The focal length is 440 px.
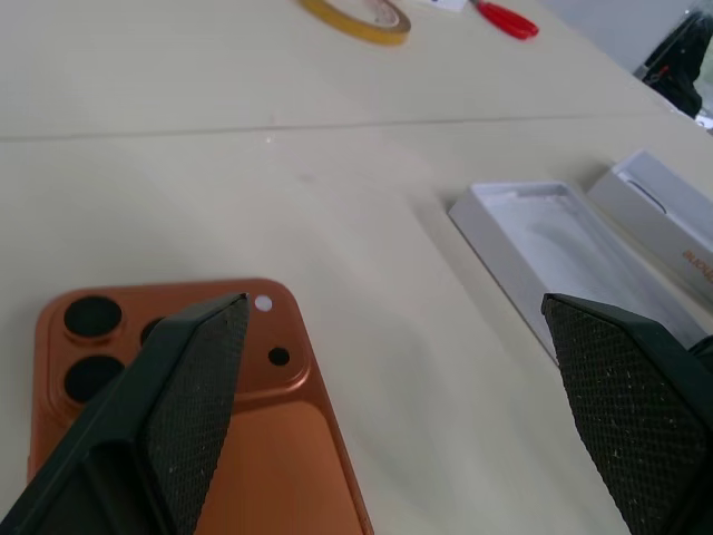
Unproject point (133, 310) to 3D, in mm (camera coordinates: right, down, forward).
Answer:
(-66, 13, 127)

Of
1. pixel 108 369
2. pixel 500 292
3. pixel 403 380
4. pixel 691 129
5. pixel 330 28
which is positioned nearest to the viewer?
pixel 108 369

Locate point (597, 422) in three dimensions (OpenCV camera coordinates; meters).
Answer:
(0.044, 0.029, 0.080)

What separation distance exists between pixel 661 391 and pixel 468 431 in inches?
3.88

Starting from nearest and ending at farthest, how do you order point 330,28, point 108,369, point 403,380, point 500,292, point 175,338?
point 175,338, point 108,369, point 403,380, point 500,292, point 330,28

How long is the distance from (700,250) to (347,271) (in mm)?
264

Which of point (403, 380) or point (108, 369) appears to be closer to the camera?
point (108, 369)

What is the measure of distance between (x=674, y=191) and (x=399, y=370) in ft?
1.108

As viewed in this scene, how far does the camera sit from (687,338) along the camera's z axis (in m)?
0.249

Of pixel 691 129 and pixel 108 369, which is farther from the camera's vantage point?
pixel 691 129

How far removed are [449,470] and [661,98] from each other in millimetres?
746

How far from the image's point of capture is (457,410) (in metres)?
0.158

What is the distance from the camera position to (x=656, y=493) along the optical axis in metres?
0.064

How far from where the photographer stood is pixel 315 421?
0.129 metres

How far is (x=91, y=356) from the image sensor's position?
11.5 centimetres

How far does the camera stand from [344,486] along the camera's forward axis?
0.120m

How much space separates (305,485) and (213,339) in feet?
0.193

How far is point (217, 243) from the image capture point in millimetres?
165

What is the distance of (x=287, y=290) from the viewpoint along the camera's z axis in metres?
0.153

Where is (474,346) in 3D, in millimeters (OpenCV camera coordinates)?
(48, 33, 183)

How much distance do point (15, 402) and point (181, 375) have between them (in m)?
0.078

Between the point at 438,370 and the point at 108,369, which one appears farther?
the point at 438,370

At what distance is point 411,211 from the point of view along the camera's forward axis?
227 millimetres
